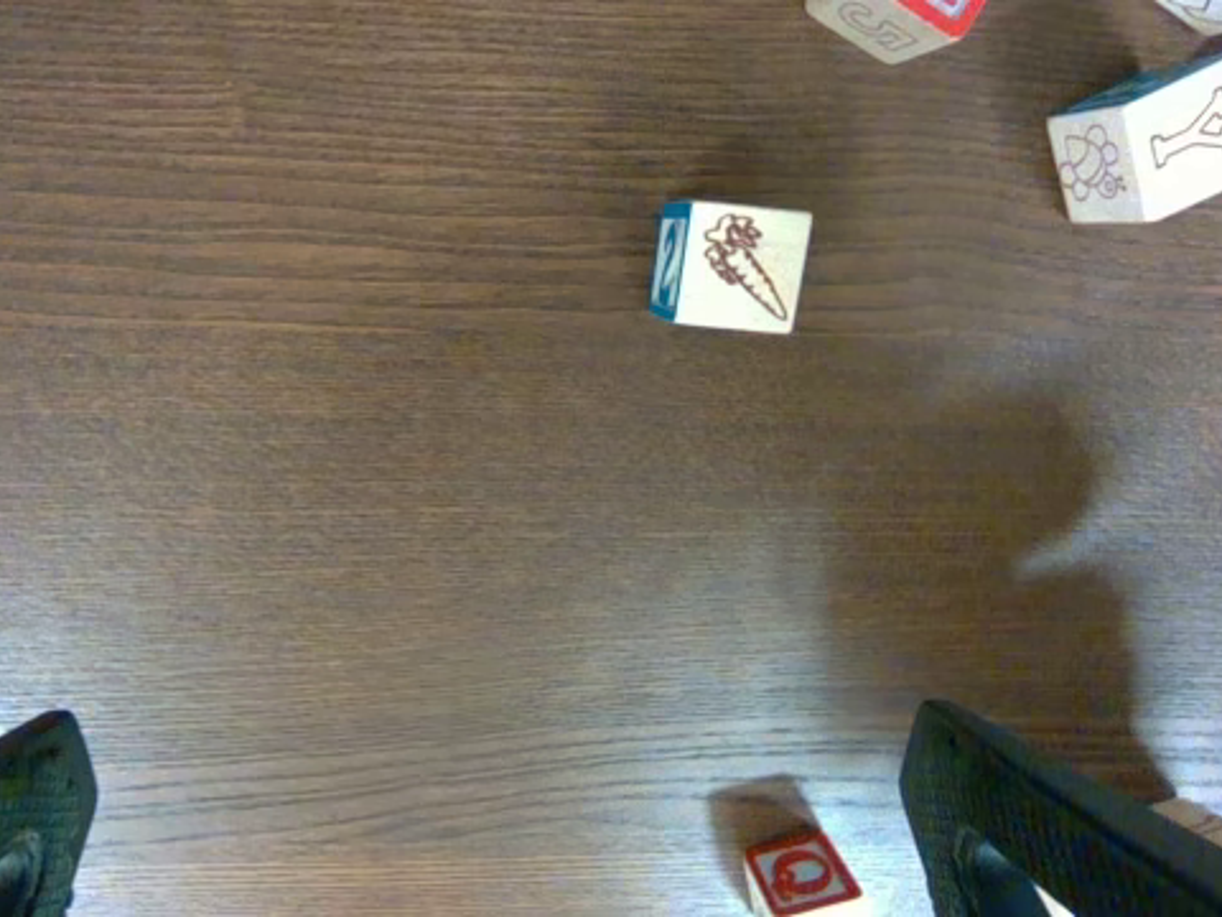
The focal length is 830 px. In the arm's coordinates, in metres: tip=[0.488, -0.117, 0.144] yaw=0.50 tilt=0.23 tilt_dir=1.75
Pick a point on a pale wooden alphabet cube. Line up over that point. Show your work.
Pale wooden alphabet cube: pixel (1154, 143)
Spot straight below the gripper: (461, 452)
Gap right in the image ≈ 0.170 m
Gap up in the image ≈ 0.085 m
Image right, in the arm's axes = (cos(yaw), sin(yaw)) = (cos(0.50), sin(0.50)) = (0.878, 0.479)
Image up, in the arm's axes = (-sin(yaw), cos(yaw)) = (-0.479, 0.878)
Move = gap right · image right + gap up · image up = 0.170 · (0.878, 0.479) + 0.085 · (-0.479, 0.878) = (0.109, 0.156) m
New position = tip + move = (0.488, -0.117) + (0.109, 0.156) = (0.597, 0.039) m
Distance to move = √(0.109² + 0.156²) = 0.190 m
Lined up to begin with (within 0.02 m)? 0.190 ≥ 0.02, so no
